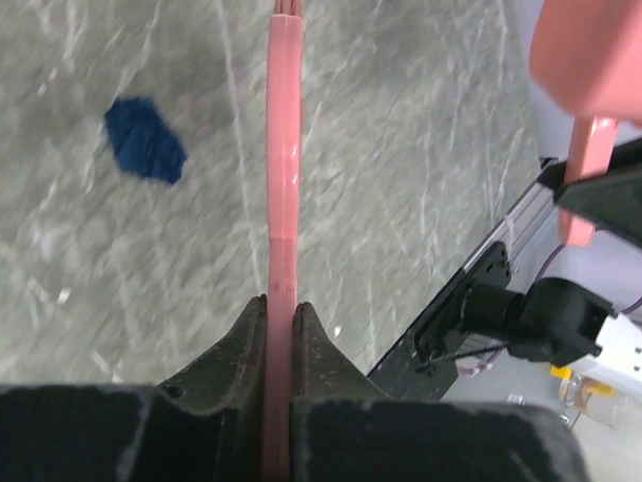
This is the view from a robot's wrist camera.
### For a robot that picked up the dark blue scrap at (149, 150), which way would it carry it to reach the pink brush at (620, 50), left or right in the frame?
right

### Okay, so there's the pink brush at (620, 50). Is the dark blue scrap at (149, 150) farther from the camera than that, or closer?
farther

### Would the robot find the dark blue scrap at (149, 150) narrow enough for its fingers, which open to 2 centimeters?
no

